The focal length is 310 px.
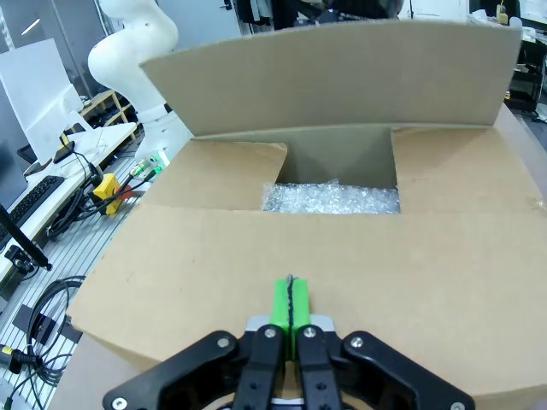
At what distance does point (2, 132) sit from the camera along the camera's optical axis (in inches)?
64.54

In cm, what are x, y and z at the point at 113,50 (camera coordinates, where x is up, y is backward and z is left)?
(30.7, -47.9, 28.8)

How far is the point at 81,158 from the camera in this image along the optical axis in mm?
853

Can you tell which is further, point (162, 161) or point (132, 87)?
point (162, 161)

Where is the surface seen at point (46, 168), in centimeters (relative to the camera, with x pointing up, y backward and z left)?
(16.2, -90.8, 78.3)

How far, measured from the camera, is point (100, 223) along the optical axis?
0.710m

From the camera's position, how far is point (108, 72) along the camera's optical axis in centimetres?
49.6

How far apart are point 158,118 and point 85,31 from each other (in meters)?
3.025

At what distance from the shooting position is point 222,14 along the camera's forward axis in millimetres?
3078

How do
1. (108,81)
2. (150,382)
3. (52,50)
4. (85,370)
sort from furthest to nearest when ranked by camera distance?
1. (52,50)
2. (108,81)
3. (85,370)
4. (150,382)

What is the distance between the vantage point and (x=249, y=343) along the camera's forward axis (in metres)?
0.097

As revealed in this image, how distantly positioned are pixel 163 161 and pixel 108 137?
1.165 feet

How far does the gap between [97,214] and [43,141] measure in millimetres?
262

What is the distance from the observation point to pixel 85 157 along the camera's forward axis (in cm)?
83.9

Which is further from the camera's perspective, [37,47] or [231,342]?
[37,47]

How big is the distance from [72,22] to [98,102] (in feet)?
3.965

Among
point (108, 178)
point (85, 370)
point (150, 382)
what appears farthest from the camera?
point (108, 178)

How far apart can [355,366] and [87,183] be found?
85.2 centimetres

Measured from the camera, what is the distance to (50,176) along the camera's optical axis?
2.719 ft

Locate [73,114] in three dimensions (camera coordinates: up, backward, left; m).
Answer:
(0.326, -0.842, 0.629)

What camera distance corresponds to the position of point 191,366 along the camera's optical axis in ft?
0.272

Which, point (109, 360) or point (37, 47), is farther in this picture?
point (37, 47)

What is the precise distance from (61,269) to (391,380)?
76.0 cm
